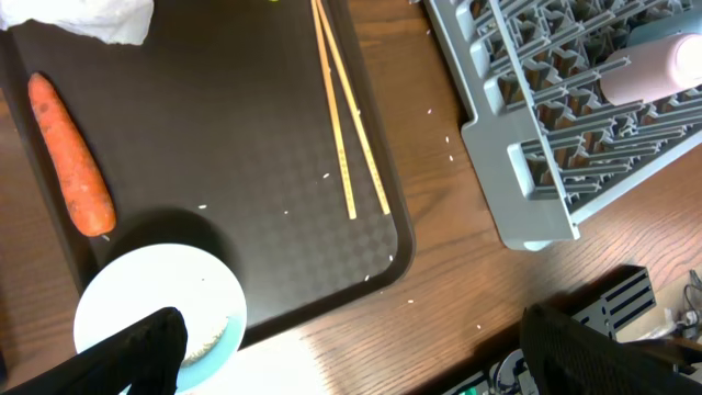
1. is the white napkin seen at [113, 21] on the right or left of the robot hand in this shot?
Left.
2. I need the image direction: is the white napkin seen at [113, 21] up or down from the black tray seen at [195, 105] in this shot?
Up.
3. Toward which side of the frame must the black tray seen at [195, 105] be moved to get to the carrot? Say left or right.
Left.
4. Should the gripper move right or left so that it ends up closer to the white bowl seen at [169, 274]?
Left.
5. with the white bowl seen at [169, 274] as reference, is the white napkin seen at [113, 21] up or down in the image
Up.
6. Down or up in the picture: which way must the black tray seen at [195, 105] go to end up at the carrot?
Down.
